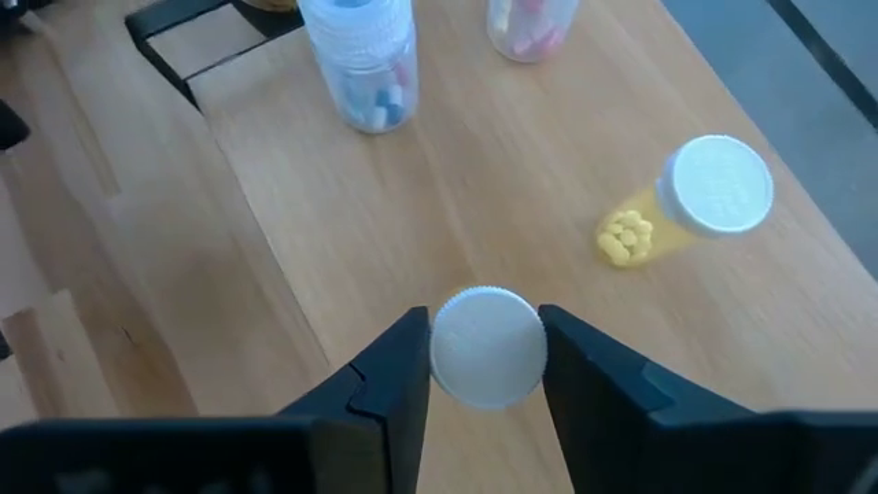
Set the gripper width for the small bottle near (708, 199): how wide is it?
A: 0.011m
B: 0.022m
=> B
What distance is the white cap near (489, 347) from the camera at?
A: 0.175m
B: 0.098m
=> B
